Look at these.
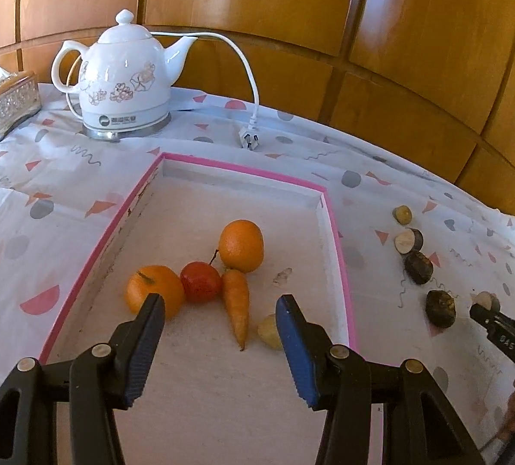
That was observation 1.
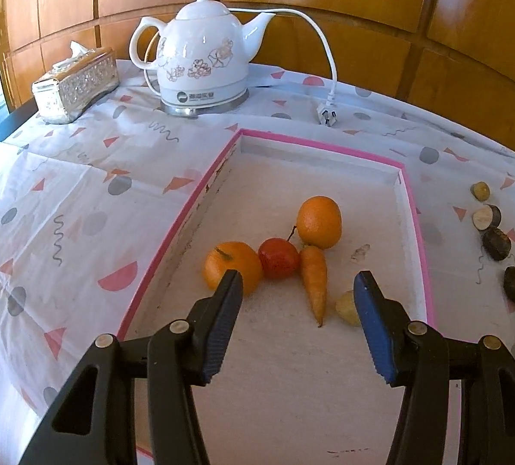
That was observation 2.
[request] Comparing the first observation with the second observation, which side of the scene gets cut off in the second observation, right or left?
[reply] right
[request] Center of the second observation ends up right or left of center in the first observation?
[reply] left
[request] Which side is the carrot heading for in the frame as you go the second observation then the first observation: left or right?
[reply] left
